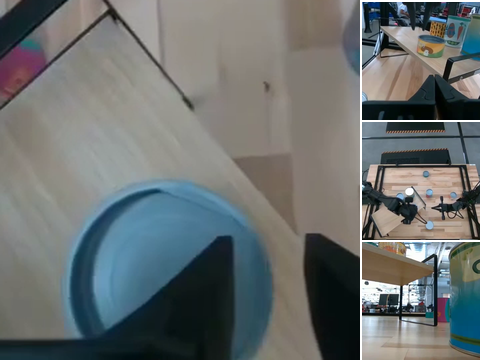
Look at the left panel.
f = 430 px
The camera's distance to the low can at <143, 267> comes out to 14 cm.
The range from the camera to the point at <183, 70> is 32 cm.
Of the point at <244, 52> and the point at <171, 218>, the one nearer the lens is the point at <171, 218>.
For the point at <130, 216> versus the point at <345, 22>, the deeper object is the point at <345, 22>.
